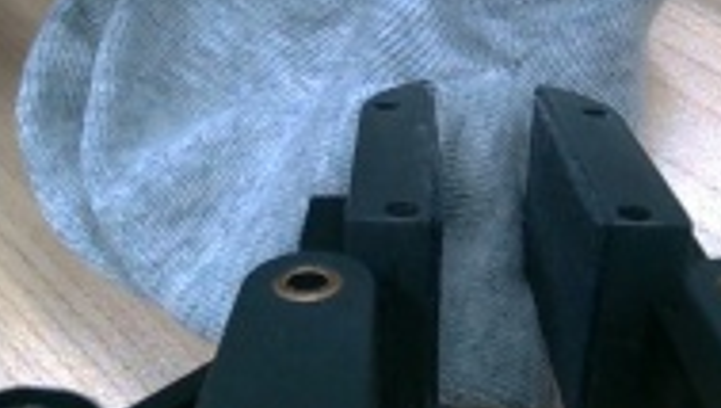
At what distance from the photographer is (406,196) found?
0.075 m

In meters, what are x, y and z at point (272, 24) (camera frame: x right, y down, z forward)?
(-0.011, -0.023, 0.107)

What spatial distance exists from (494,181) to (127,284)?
0.166 feet

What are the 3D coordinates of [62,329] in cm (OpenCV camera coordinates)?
(-4.3, 1.8, 12.5)

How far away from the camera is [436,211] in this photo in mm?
77

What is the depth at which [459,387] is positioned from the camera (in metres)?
0.090

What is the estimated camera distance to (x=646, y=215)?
0.236ft

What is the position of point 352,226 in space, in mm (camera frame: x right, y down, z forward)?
(-1, 2, 73)

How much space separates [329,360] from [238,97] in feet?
0.175

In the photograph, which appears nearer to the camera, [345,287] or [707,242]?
[345,287]

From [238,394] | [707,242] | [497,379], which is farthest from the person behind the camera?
[707,242]

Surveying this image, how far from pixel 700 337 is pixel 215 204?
0.059m

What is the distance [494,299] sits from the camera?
0.304ft

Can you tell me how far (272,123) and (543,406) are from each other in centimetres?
4.6

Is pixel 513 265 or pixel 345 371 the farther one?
pixel 513 265

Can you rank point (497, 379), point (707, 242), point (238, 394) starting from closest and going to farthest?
point (238, 394) → point (497, 379) → point (707, 242)

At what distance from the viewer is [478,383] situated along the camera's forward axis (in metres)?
0.089

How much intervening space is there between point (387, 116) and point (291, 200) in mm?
17

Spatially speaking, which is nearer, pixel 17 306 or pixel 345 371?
pixel 345 371

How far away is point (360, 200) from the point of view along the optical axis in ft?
0.247

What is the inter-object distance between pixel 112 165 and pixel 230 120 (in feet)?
0.051

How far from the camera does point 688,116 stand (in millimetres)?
122

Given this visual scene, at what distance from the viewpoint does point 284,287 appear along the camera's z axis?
7.0 centimetres
